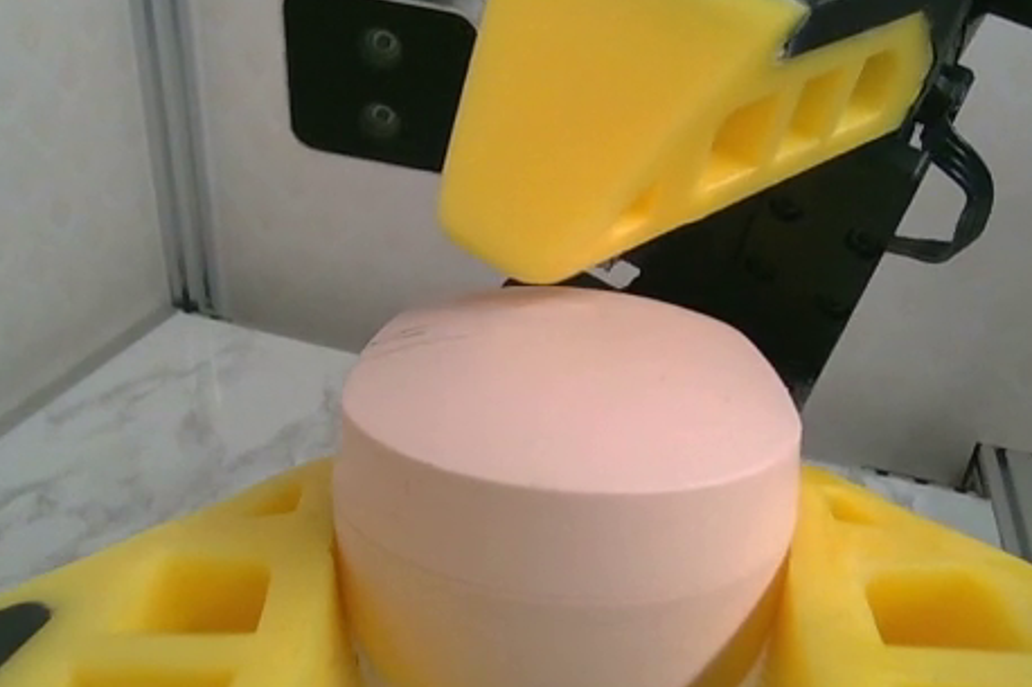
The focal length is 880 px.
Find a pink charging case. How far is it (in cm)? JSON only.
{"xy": [566, 474], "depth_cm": 6.0}
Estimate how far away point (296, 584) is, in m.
0.06
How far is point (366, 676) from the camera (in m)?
0.07
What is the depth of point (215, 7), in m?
0.75
